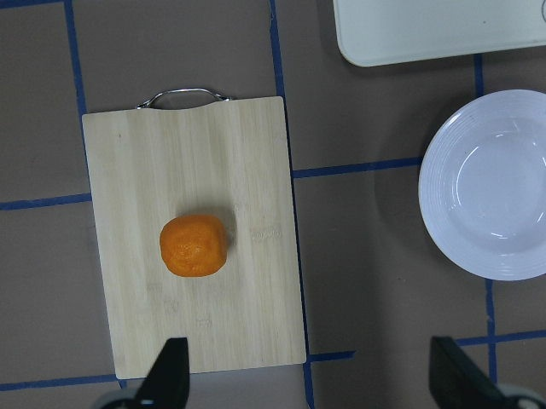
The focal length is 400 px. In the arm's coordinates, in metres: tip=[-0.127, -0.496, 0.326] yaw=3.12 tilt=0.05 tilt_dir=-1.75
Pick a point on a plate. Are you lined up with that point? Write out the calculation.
Plate: pixel (482, 176)
Spot straight below the gripper: (285, 236)
Offset right in the image: about 0.241 m
Offset up in the image: about 0.068 m
Image right, in the arm's axes = (cos(yaw), sin(yaw)) = (cos(3.12), sin(3.12)) = (-1.000, 0.022)
Image up, in the arm's axes = (-sin(yaw), cos(yaw)) = (-0.022, -1.000)
Move = offset right * image right + offset up * image up = 0.241 * (-1.000, 0.022) + 0.068 * (-0.022, -1.000) = (-0.242, -0.063) m
Goal = tip + move = (-0.127, -0.496) + (-0.242, -0.063) = (-0.369, -0.559) m
Length of the move = sqrt((-0.242)^2 + (-0.063)^2) = 0.250 m
Lined up (within 0.02 m)? 0.250 >= 0.02, so no
